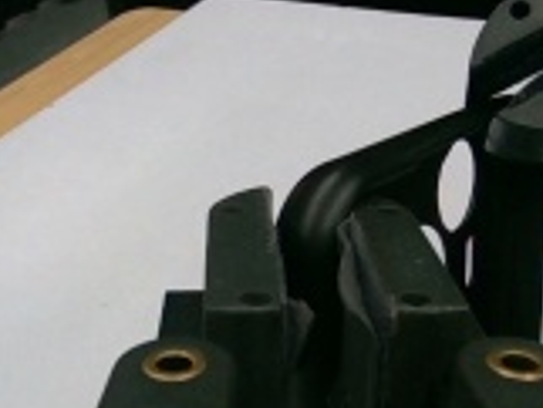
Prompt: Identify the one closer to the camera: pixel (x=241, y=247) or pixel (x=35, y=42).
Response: pixel (x=241, y=247)

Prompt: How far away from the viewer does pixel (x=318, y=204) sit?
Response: about 106 mm

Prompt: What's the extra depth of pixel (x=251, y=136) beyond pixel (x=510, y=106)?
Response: about 330 mm

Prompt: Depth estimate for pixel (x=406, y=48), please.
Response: about 524 mm

